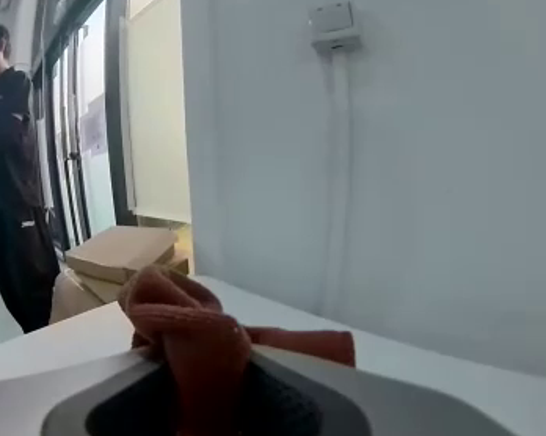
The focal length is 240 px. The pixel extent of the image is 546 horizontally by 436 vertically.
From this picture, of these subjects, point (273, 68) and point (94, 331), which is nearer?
point (94, 331)

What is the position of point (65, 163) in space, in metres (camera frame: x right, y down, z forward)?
(-1.723, -0.499, 1.479)

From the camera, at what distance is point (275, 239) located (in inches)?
19.74

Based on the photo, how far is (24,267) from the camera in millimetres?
587

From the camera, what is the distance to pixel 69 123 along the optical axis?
4.572 feet

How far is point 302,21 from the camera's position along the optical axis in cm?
39.5

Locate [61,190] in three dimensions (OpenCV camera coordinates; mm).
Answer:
(-1946, -289, 1640)

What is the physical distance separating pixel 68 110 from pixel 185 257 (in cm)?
189.7

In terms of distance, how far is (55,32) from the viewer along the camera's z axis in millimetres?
1314

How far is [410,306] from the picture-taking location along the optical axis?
0.40 m

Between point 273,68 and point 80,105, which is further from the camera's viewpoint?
point 80,105

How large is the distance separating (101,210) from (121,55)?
1.09 metres

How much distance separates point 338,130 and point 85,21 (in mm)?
2302

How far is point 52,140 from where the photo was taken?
161.1 cm

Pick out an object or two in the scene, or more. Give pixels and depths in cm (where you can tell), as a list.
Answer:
- cloth (196, 363)
- person (11, 190): 54.5 cm

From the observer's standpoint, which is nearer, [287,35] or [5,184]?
[287,35]

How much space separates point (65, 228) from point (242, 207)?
2279 mm

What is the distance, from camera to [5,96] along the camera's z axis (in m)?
0.49
